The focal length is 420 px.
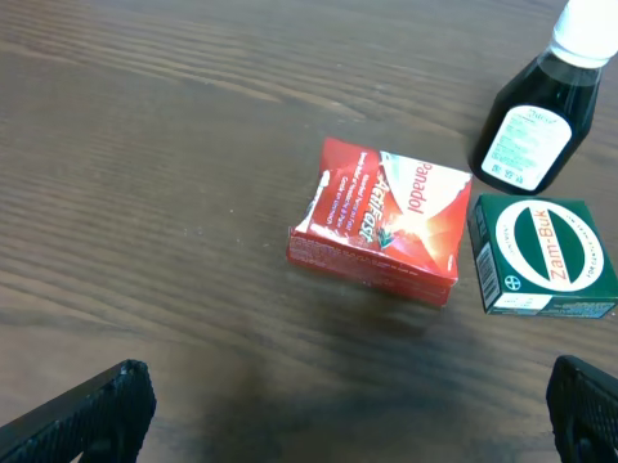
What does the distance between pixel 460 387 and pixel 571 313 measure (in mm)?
73

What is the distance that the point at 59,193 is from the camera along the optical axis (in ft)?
0.83

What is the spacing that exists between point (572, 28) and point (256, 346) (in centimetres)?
20.9

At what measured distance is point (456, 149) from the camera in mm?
280

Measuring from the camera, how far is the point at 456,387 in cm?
19.2

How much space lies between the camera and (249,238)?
0.779 ft

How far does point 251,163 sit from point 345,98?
0.09 metres

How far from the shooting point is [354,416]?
185 millimetres

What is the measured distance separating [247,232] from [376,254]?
79 mm

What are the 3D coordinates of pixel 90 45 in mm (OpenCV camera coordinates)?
(-170, -145, 337)

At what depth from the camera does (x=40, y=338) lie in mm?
205

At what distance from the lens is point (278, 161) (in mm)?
271

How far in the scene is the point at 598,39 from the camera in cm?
17.9

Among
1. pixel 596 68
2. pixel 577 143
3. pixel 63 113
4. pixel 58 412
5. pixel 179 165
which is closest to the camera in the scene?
pixel 58 412

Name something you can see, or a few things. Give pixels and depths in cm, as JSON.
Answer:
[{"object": "red Panadol box", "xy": [379, 221], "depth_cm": 20.7}, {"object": "white cap", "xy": [592, 31], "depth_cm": 17.8}, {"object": "green Zam-Buk box", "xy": [547, 255], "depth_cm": 20.5}]

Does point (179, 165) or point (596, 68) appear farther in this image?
point (179, 165)

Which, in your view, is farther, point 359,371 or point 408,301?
point 408,301

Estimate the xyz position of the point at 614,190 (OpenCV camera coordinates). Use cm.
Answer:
(20.3, -2.7, 26.1)
